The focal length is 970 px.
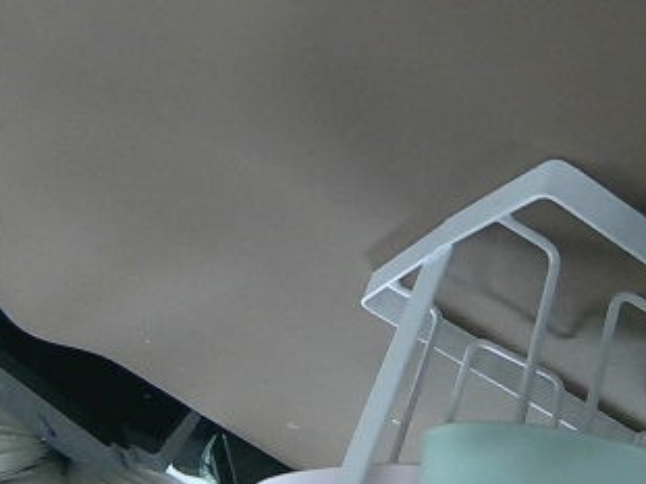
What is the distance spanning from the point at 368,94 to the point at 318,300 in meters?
0.165

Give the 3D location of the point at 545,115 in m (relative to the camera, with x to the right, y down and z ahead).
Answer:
(0.061, -0.035, 0.260)

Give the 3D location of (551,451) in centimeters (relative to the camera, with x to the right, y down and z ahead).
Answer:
(5.4, 5.0, 22.7)

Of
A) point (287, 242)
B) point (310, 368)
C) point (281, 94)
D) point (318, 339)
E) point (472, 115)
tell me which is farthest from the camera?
point (310, 368)

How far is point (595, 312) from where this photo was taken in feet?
1.131

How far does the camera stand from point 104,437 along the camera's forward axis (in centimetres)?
68.8

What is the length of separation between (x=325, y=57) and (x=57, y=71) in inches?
4.51

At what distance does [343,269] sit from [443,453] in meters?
0.159

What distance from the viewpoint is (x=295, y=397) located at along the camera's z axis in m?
0.576

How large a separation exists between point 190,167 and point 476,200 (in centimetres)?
11.6

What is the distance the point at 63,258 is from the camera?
20.21 inches

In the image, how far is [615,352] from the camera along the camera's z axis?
36.8cm

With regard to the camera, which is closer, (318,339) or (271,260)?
(271,260)

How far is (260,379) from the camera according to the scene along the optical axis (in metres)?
0.568

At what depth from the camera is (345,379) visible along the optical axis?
20.21 inches

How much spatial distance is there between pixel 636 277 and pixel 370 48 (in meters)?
0.120

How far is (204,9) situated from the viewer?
28.1 cm

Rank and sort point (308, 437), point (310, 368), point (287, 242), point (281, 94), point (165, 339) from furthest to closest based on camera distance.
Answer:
point (308, 437) → point (165, 339) → point (310, 368) → point (287, 242) → point (281, 94)

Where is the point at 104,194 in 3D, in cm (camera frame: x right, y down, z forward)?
(-9.2, -2.0, 42.3)

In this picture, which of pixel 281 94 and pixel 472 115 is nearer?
pixel 472 115

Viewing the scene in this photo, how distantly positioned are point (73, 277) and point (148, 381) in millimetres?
155

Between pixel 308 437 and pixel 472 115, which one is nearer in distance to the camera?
pixel 472 115

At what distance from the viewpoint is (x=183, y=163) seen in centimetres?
36.9
